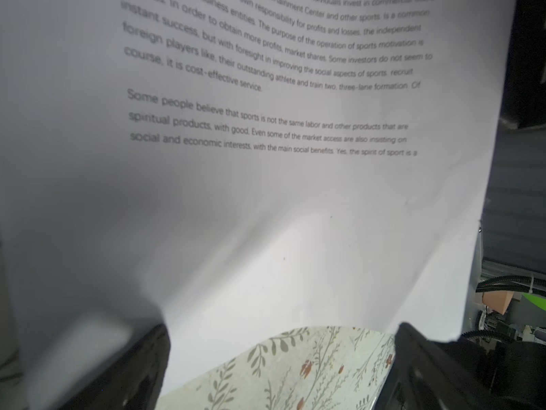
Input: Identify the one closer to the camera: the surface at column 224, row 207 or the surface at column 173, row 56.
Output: surface at column 173, row 56
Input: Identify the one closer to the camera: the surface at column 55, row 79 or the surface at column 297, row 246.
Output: surface at column 55, row 79
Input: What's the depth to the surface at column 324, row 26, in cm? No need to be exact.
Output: 12
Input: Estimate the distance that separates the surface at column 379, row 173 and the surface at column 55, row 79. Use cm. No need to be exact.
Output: 15
